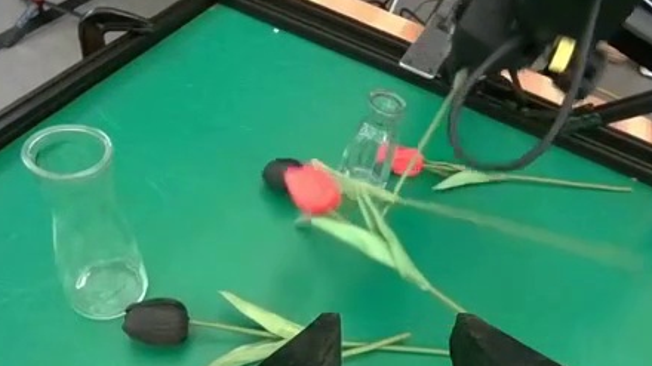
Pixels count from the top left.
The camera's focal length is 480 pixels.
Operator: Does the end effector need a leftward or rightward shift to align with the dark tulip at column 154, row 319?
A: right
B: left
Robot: B
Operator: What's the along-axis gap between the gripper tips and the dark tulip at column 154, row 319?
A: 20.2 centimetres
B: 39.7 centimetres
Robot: A
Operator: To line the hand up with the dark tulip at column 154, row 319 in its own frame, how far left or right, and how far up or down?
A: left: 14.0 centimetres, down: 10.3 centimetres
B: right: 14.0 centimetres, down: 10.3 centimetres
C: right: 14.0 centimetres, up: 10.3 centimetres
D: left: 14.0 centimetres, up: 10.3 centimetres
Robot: A
